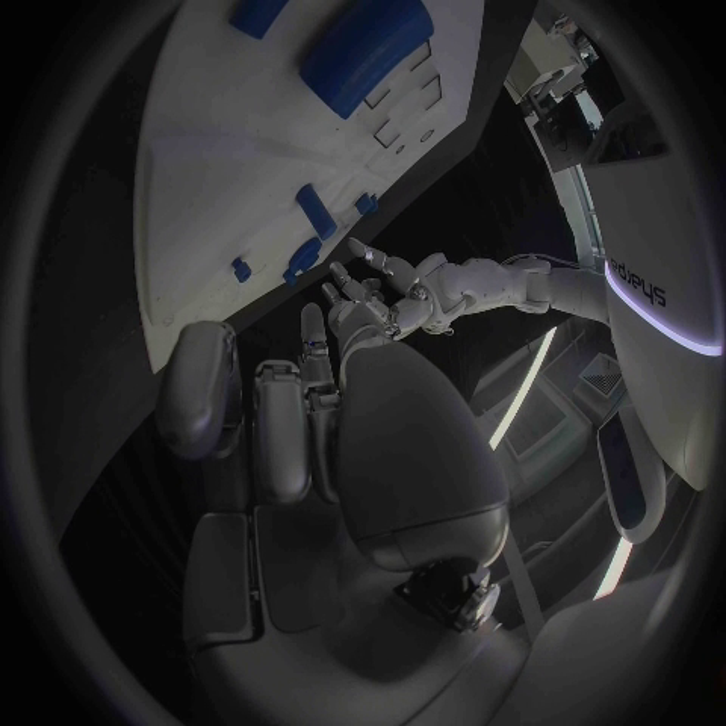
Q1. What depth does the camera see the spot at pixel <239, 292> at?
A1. 24.3 cm

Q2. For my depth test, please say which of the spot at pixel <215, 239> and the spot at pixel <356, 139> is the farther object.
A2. The spot at pixel <356, 139>

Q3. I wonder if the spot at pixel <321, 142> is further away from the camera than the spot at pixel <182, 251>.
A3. Yes

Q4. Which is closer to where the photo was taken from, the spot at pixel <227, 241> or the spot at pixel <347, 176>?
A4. The spot at pixel <227, 241>

